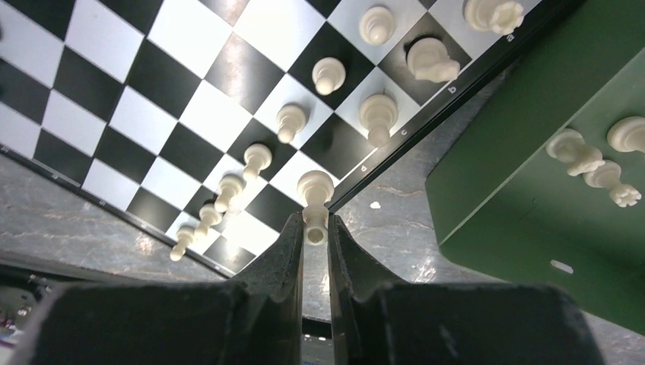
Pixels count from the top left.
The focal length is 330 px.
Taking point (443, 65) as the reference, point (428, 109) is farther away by 3.9 cm.
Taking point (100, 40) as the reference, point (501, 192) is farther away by 4.6 cm.
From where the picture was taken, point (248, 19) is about 15.1 cm away.
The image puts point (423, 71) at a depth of 13.4 cm.
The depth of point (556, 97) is 13.0 cm.
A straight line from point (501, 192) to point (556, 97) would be 9.1 cm long.
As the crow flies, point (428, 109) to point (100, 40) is 17.0 cm.
